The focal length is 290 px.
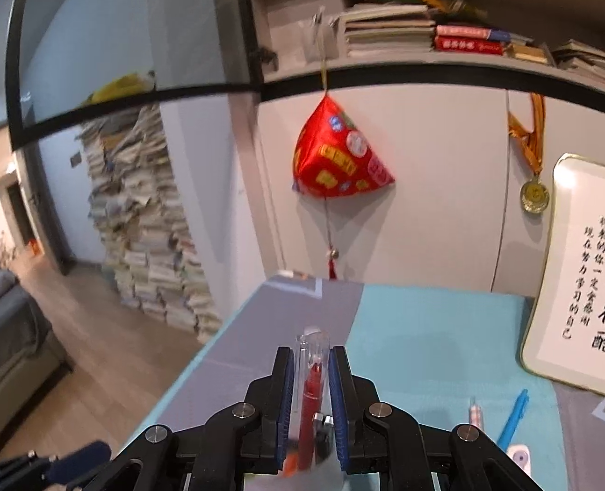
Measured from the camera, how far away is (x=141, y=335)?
1208mm

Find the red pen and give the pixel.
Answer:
(312,396)

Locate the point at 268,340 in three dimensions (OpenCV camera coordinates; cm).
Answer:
(-4.3, 11.9, 34.5)

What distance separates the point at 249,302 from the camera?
43.1cm

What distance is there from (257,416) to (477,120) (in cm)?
55.3

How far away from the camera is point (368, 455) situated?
5.9 cm

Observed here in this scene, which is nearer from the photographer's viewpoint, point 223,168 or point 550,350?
point 550,350

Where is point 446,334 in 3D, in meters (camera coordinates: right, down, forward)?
(0.173, 0.103, 0.304)

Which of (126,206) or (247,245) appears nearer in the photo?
(247,245)

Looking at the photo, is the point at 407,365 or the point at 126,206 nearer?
the point at 407,365

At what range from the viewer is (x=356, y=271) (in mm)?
672

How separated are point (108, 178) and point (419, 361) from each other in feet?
4.21

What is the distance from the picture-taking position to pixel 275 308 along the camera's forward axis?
16.07 inches

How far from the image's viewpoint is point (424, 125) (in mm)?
467

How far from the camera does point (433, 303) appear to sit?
358 mm

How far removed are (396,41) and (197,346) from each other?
1.23 meters

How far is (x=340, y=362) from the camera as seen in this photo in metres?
0.10

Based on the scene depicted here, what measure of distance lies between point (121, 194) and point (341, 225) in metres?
0.94
